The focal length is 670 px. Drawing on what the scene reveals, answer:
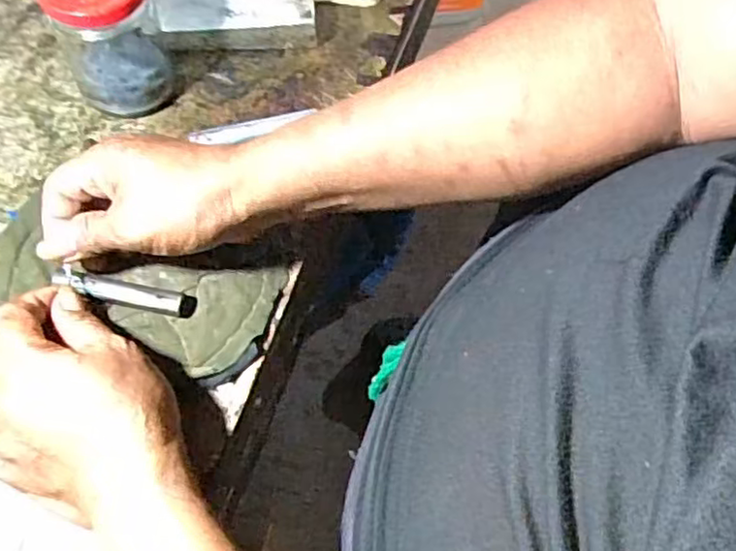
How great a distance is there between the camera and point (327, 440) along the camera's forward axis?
92.1 centimetres

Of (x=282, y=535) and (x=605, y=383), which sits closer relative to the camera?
(x=605, y=383)

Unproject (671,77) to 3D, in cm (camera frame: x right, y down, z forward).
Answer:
(14.2, -9.2, 31.0)

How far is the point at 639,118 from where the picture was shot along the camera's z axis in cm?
32.0

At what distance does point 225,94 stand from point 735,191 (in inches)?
14.60

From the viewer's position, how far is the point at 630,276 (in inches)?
9.97

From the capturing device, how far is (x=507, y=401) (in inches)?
10.28

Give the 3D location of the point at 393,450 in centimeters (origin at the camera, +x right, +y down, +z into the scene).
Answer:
(1.3, 8.7, 33.1)

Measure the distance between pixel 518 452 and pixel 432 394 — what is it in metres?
0.065

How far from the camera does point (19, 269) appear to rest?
415mm

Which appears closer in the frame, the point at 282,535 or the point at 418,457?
the point at 418,457

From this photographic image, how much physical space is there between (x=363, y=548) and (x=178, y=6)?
16.47 inches

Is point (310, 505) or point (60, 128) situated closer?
point (60, 128)

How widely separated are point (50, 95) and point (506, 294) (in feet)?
1.254

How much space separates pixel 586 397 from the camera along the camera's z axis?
9.41 inches

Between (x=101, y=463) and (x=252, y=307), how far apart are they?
0.424 feet

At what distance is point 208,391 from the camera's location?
38.8 cm

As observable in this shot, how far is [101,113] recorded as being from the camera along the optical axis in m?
0.491

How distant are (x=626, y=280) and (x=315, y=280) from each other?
0.772 meters

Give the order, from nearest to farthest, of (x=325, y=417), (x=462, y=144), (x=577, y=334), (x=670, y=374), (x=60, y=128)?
(x=670, y=374) → (x=577, y=334) → (x=462, y=144) → (x=60, y=128) → (x=325, y=417)

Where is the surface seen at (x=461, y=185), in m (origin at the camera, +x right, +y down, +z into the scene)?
(0.050, -0.048, 0.361)

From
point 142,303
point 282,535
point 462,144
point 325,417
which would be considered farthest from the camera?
point 325,417

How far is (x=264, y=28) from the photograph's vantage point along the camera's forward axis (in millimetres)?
518
